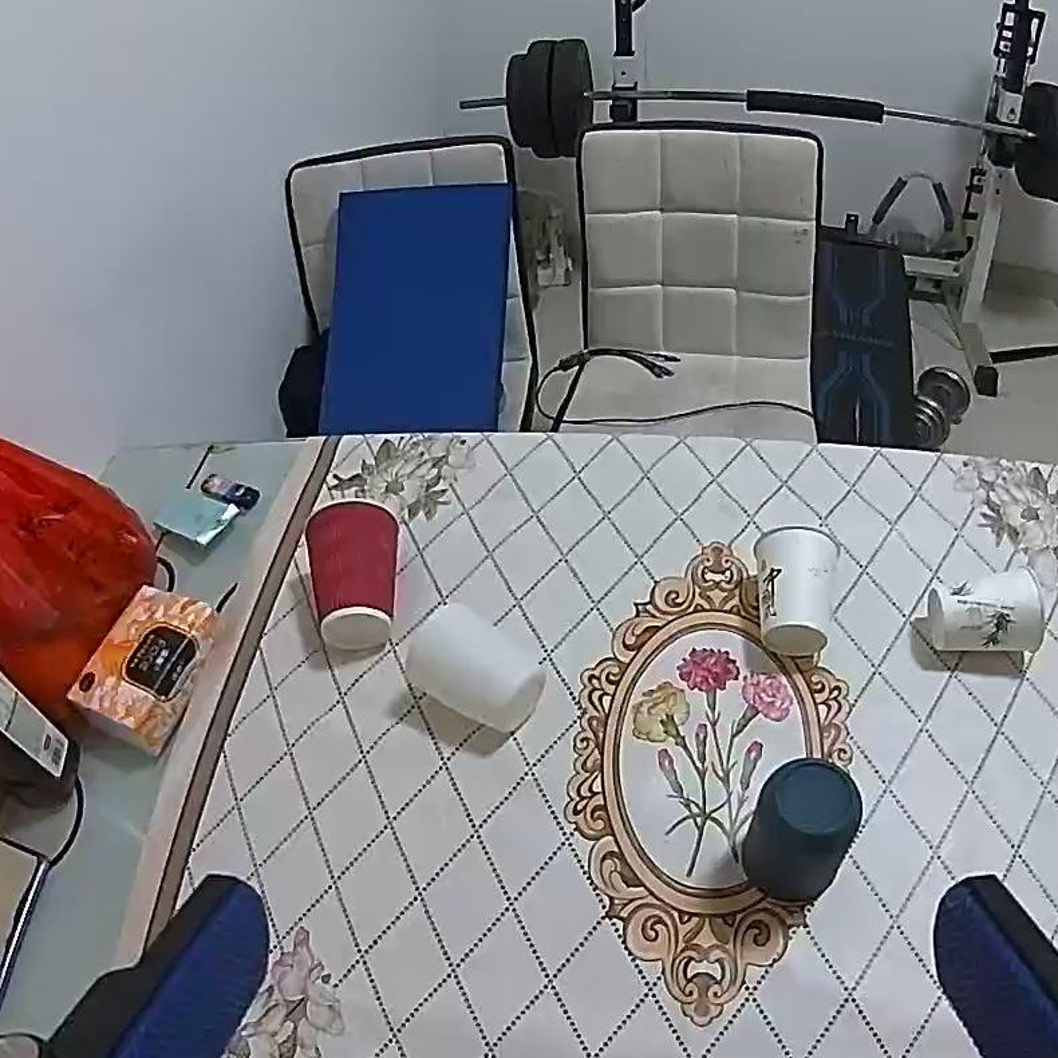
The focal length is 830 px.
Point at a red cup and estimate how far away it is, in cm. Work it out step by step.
Pixel: (350, 572)
Edge pixels: (347, 654), (352, 500)
Size in the image = sqrt((352 - 347)**2 + (654 - 500)**2) = 154 px
Real size ~ 13.3 cm
Distance = focal length * real size / size in the image = 830 * 13.3 / 154 = 71.7 cm
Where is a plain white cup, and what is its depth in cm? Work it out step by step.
Pixel: (473, 663)
Edge pixels: (410, 630), (530, 716)
Size in the image = sqrt((530 - 410)**2 + (716 - 630)**2) = 148 px
Real size ~ 11.2 cm
Distance = focal length * real size / size in the image = 830 * 11.2 / 148 = 62.8 cm
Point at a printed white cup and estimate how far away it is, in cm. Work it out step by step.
Pixel: (796, 587)
Edge pixels: (792, 527), (806, 660)
Size in the image = sqrt((806 - 792)**2 + (660 - 527)**2) = 134 px
Real size ~ 10.9 cm
Distance = focal length * real size / size in the image = 830 * 10.9 / 134 = 67.5 cm
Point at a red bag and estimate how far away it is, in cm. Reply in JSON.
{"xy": [12, 532], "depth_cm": 59.6}
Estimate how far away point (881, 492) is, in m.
0.769
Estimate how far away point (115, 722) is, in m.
0.614
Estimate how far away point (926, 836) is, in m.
0.567
